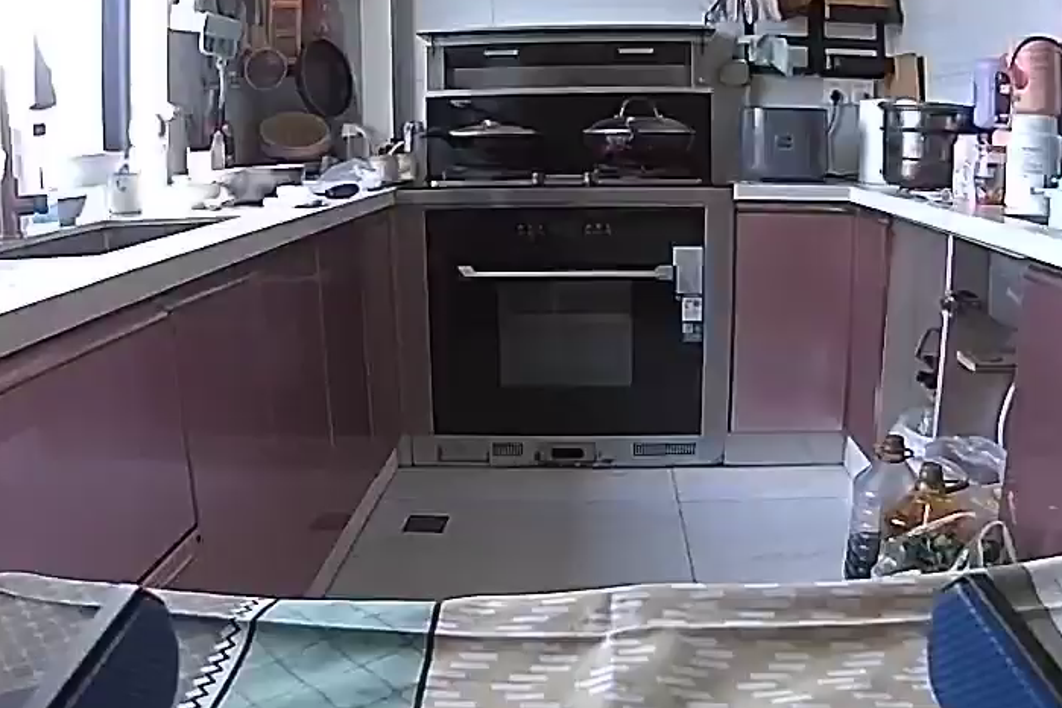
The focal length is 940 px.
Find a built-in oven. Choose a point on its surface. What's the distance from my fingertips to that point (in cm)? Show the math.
Where the fingertips would meet: pixel (550, 567), depth: about 13.1 cm
Built-in oven: pixel (573, 339), depth: about 257.0 cm
Ahead = object depth - fingertip depth = 257.0 - 13.1 = 243.9 cm
Right of the fingertips: about 6.0 cm
Down from the fingertips: about 0.8 cm
Total distance = sqrt(ahead^2 + right^2 + down^2) = sqrt(243.9^2 + 6.0^2 + 0.8^2) = 244.0 cm
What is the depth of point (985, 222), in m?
1.529
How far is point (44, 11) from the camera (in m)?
1.912
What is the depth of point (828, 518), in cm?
223.9
